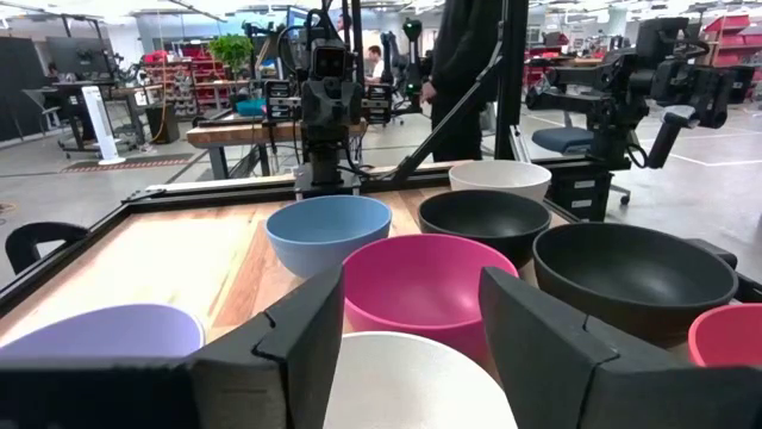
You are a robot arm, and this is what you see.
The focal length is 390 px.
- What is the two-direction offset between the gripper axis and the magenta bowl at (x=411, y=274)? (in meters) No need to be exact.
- right by 0.02 meters, down by 0.14 meters
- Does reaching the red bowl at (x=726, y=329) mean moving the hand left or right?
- right
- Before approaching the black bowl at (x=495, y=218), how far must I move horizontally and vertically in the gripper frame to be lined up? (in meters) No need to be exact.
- right by 0.14 meters, down by 0.12 meters
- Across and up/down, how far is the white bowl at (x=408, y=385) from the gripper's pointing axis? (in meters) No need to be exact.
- right by 0.01 meters, down by 0.13 meters
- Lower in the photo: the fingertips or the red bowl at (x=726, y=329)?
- the red bowl at (x=726, y=329)
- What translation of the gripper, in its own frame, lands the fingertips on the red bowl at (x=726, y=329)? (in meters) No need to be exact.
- right by 0.23 meters, down by 0.11 meters, forward by 0.13 meters
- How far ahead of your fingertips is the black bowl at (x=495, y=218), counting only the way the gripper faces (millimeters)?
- 389 millimeters
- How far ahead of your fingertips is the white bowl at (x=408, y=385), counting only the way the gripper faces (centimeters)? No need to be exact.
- 10 centimeters
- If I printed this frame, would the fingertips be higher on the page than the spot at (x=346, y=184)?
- no
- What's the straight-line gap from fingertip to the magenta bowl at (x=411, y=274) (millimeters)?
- 299 millimeters
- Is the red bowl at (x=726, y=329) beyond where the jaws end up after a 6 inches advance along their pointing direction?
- no
